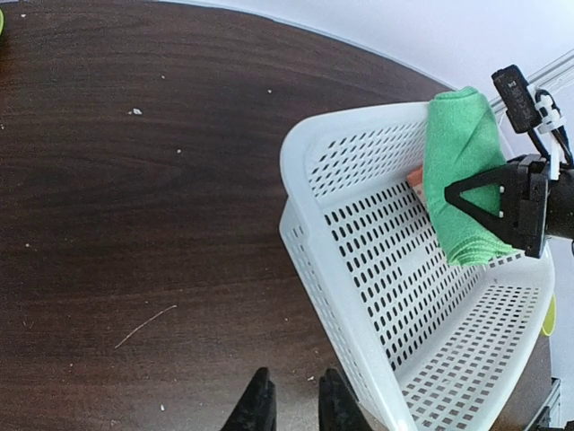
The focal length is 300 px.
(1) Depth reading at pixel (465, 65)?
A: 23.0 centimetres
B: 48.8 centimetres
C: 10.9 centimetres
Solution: B
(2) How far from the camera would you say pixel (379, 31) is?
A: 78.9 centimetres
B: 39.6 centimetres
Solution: B
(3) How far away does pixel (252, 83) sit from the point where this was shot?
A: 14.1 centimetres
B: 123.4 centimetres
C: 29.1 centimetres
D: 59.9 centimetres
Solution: C
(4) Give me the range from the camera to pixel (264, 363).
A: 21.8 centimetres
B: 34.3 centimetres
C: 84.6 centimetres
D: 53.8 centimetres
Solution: A
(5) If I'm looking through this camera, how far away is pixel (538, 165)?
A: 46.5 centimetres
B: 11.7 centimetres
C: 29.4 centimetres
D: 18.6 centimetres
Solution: D
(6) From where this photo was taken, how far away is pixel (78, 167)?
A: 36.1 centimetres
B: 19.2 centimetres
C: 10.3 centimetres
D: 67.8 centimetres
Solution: B
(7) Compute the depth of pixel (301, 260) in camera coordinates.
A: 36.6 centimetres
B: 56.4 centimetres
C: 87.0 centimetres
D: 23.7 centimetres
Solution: D
